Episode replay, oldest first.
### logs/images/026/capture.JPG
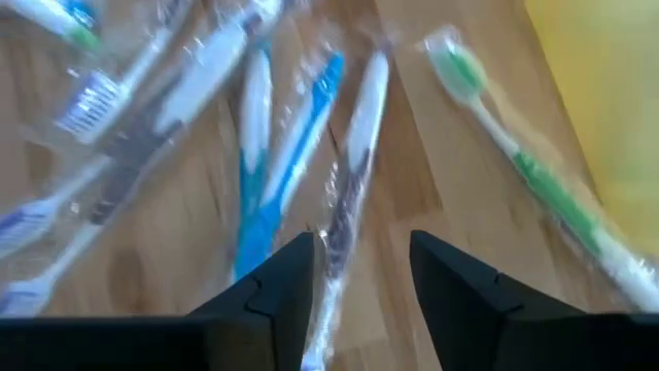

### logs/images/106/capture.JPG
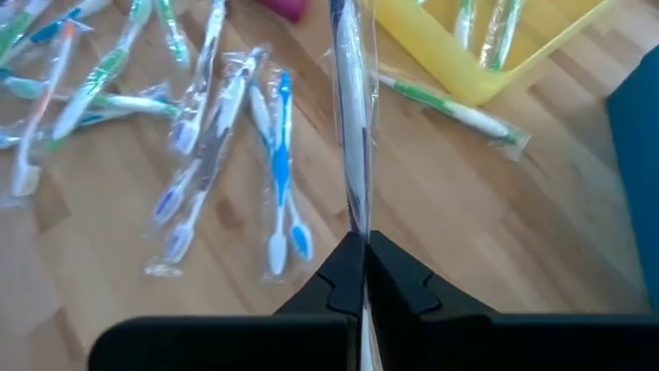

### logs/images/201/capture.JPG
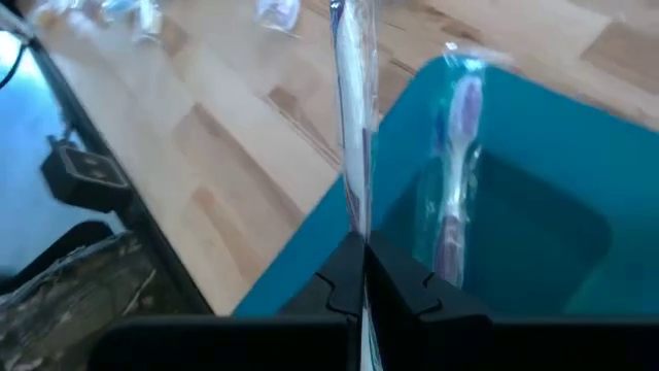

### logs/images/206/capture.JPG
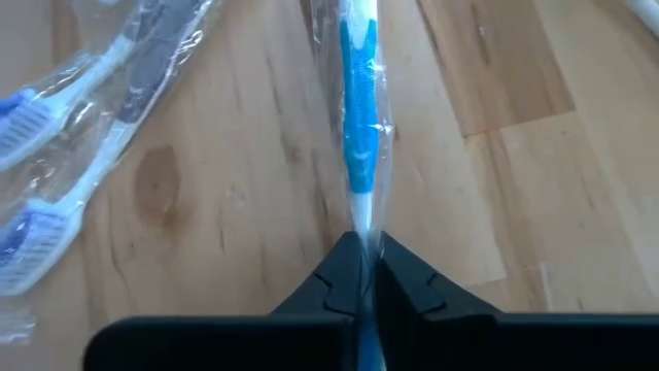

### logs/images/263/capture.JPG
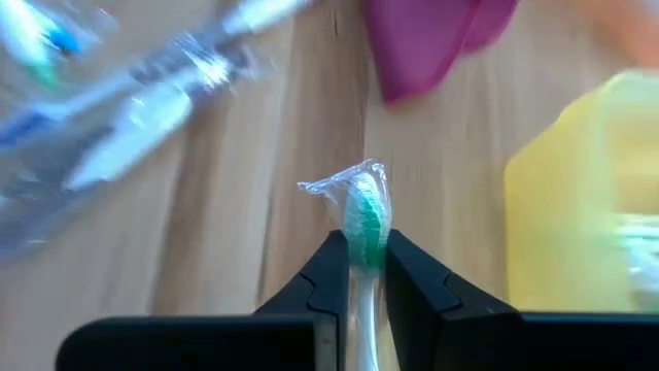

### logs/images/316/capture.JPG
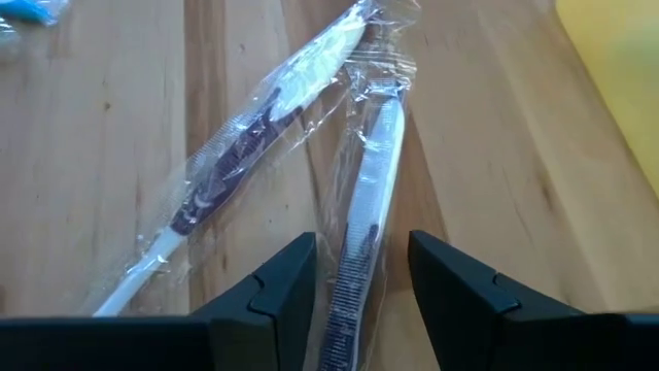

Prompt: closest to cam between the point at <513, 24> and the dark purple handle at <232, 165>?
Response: the dark purple handle at <232, 165>

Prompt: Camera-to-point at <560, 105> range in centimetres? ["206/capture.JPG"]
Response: approx. 11.6 centimeters

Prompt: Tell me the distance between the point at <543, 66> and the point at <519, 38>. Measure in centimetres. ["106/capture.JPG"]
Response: approx. 3.6 centimeters

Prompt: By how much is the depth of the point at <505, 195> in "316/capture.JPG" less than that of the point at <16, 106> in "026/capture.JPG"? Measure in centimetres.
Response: 4.1 centimeters

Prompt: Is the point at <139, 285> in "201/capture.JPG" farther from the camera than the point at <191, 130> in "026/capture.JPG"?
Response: yes

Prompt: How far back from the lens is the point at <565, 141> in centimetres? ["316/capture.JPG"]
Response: approx. 12.7 centimeters

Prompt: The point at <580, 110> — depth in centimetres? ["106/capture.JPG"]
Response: approx. 29.4 centimeters

